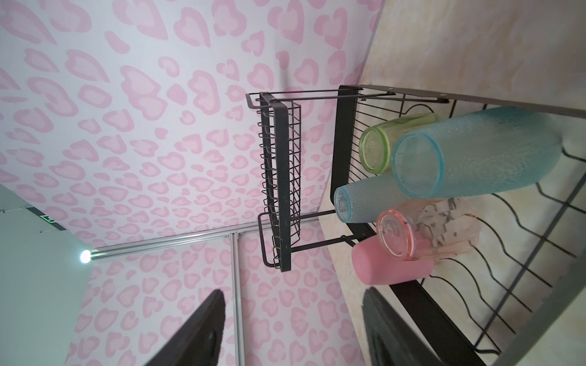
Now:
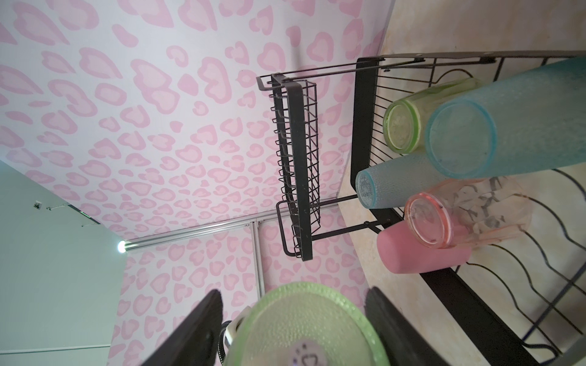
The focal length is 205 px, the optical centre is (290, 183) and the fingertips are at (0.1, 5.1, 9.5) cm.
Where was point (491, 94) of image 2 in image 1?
[440, 130]
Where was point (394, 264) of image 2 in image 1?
[366, 275]
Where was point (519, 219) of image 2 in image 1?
[470, 235]
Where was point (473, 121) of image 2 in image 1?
[428, 151]
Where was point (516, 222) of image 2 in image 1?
[467, 238]
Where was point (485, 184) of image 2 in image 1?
[444, 204]
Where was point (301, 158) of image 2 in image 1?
[284, 172]
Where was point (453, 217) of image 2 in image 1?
[417, 232]
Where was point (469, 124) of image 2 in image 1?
[425, 153]
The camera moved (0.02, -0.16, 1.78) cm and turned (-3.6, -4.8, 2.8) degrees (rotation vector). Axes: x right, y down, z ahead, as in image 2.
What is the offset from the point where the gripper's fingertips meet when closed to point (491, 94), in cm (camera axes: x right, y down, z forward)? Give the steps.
Match in image 1: (440, 130)
Lens distortion: small
Corrected for the turn = (440, 130) rotated by (3.6, 4.8, -2.8) degrees = (468, 103)
Disparity in x = 468 − 491 = -23 px
Pixels from centre = 468 − 290 = 178 px
Depth = (focal length × move right − pixels from centre × move ahead) / disparity = (205 × 0.02 − 178 × 1.78) / (-23) = (4.1 − 316.84) / (-23) = -312.74 / (-23) = 13.6 cm
Right of the camera ≈ 13.4 cm
Down from the camera ≈ -5.6 cm
Offset = (right, down, depth) − fingertips = (13.4, -5.6, 13.6) − (0.1, 5.1, 9.5) = (13.3, -10.7, 4.1) cm
If I closed now, would that point be between the fingertips? no
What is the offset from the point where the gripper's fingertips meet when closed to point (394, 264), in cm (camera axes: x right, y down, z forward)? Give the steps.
Match in image 1: (366, 275)
Lens distortion: small
Corrected for the turn = (366, 275) rotated by (3.6, 4.8, -2.8) degrees = (388, 259)
Disparity in x = 388 − 394 = -6 px, too small to triangulate
Depth by eye ≈ 29.9 cm
Right of the camera ≈ 15.1 cm
Down from the camera ≈ 10.9 cm
Offset = (right, down, depth) − fingertips = (15.1, 10.9, 29.9) − (0.1, 5.1, 9.5) = (15.0, 5.8, 20.4) cm
If I closed now, would that point be between the fingertips? no
